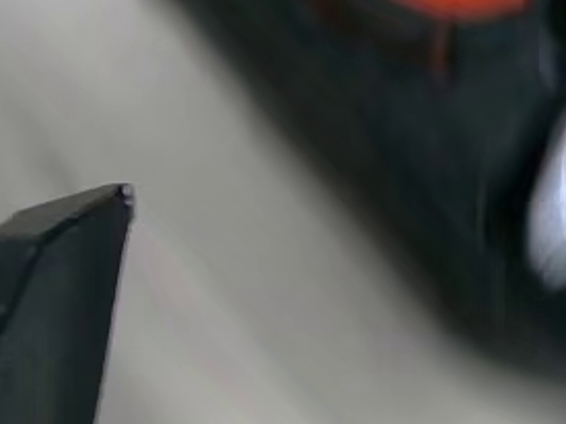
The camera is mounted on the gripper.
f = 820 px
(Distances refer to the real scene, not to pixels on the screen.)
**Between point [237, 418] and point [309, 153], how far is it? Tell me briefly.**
The distance is about 4.7 cm.

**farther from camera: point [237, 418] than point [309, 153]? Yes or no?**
no

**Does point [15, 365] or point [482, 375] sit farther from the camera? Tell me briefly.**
Point [482, 375] is farther.

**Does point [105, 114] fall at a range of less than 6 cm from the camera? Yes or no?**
no

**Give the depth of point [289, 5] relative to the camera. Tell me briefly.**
It's roughly 13.5 cm from the lens.

